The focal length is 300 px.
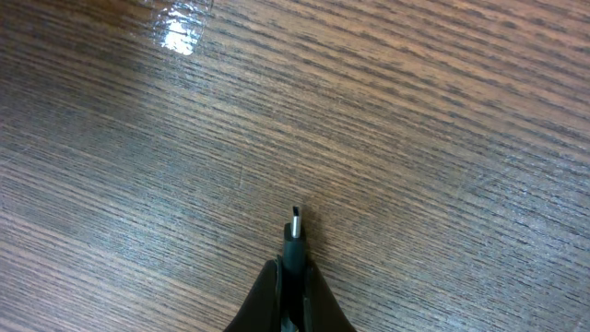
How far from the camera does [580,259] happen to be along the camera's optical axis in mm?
86

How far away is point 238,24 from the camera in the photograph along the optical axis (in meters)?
0.086

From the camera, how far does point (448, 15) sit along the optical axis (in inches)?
3.08

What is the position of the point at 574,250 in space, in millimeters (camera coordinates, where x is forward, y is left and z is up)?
(85, -82, -25)

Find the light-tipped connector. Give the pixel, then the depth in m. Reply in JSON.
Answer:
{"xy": [295, 222], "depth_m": 0.091}

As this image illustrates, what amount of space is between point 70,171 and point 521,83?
5.57 inches

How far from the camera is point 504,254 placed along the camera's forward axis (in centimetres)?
8.8

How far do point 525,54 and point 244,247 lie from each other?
0.319ft

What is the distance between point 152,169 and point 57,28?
2.07 inches

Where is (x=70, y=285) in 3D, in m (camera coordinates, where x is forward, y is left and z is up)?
(0.111, 0.083, -0.045)

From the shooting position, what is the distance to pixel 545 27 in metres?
0.076

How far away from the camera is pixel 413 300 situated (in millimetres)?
95

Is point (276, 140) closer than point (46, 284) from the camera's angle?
Yes

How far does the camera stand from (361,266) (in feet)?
0.311

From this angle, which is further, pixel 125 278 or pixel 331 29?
pixel 125 278

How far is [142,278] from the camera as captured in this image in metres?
0.107

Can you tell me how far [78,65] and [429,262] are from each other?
0.126 m
